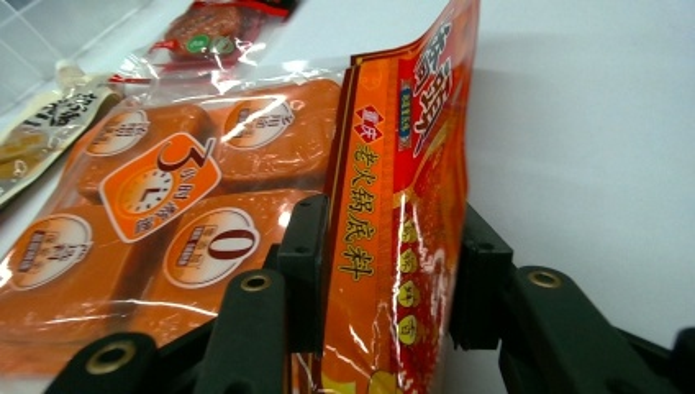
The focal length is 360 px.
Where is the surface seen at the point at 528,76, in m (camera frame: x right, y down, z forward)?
(0.089, -0.059, 0.175)

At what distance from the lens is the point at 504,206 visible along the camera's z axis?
138 millimetres

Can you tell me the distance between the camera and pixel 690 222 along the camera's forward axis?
0.116 m

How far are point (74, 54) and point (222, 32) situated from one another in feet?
0.667

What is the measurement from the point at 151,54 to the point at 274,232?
0.708ft

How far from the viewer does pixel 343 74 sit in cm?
19.8

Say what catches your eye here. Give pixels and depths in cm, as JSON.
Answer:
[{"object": "orange pack", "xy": [164, 214], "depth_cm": 15.1}, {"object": "upright red pouch", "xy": [399, 214], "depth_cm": 13.1}]

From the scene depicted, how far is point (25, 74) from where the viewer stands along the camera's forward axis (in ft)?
1.059

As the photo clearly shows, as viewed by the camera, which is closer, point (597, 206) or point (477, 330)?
point (477, 330)

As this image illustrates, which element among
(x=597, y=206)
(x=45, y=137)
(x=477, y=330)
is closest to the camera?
(x=477, y=330)

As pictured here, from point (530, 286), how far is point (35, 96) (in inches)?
16.93

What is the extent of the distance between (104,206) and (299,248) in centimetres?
13.5

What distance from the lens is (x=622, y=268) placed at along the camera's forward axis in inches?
4.48

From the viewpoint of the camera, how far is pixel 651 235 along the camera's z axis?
4.61 inches

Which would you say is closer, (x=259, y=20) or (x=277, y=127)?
(x=277, y=127)

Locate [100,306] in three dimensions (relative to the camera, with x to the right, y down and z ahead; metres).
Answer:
(-0.095, 0.042, 0.136)

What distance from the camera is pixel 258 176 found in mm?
152

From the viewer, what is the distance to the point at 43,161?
231 millimetres
